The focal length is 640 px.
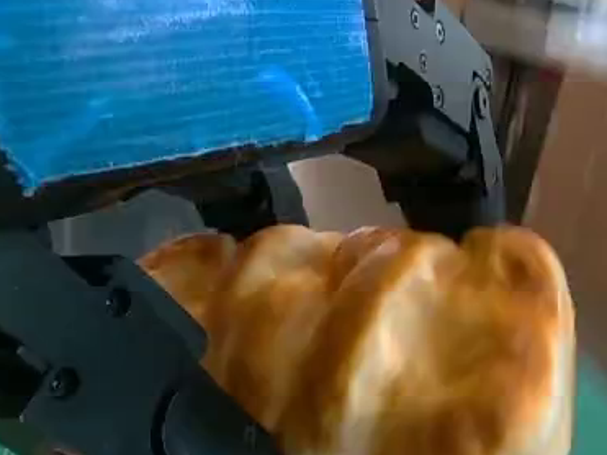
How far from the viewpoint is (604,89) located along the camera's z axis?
218.9cm

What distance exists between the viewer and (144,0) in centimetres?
6.4

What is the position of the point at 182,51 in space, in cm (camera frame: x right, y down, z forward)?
(-1.2, -1.8, 6.7)

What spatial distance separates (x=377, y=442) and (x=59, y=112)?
0.081 metres

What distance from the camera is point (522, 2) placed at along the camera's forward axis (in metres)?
2.913

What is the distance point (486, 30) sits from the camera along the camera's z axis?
304.0cm

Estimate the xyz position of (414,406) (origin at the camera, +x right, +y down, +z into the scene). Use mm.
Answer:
(20, 32, 112)

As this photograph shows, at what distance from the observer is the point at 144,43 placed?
65 millimetres

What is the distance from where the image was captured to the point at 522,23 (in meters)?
2.834

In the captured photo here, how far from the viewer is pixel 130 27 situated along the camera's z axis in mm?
64

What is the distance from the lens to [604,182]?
2.164 meters

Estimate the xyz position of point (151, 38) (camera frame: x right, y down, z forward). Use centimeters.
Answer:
(-1.5, -1.8, 6.5)

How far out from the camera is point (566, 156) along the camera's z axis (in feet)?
7.758
